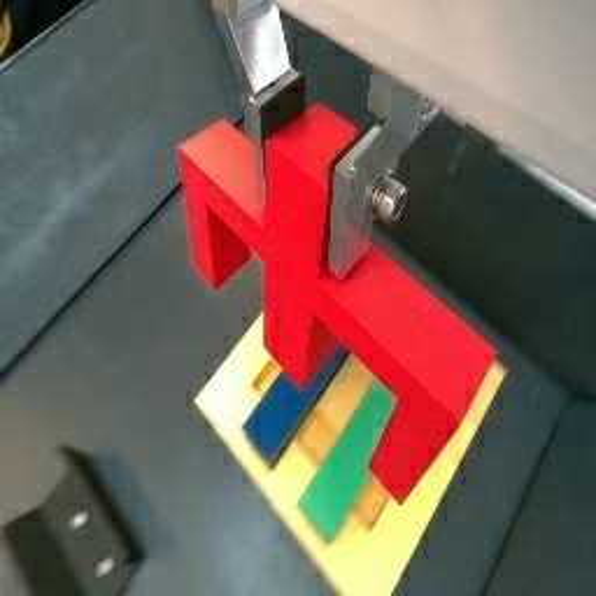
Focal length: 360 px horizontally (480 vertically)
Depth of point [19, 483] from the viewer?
16.5 in
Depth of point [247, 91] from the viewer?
5.2 in
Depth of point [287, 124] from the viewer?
5.6 in
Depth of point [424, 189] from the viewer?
16.9 in
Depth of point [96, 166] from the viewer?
19.6 in
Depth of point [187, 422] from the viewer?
17.0 in
